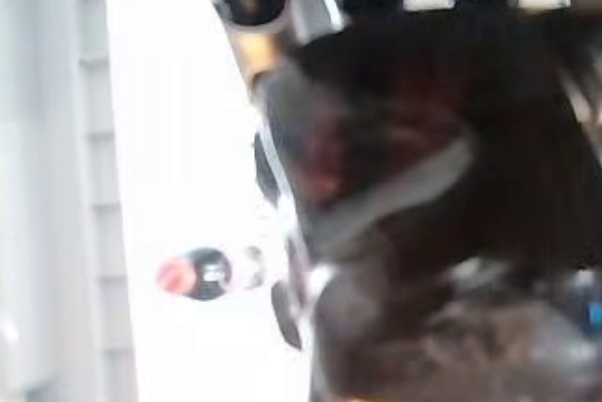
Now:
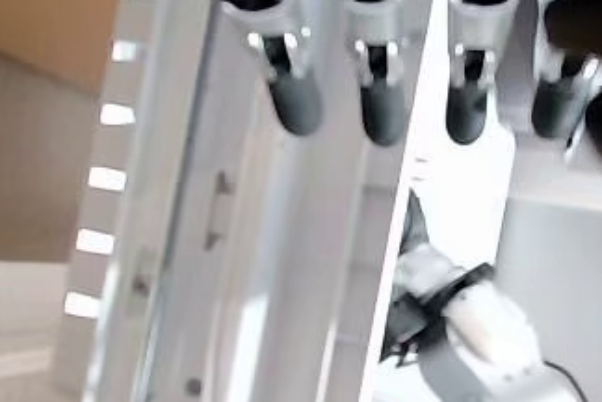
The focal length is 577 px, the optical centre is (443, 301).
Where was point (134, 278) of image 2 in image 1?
out of view
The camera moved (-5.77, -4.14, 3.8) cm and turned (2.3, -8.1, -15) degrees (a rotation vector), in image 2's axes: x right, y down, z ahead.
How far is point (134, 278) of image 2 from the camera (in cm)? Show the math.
Match in image 1: out of view, so can't triangulate
Estimated depth: about 21.8 cm
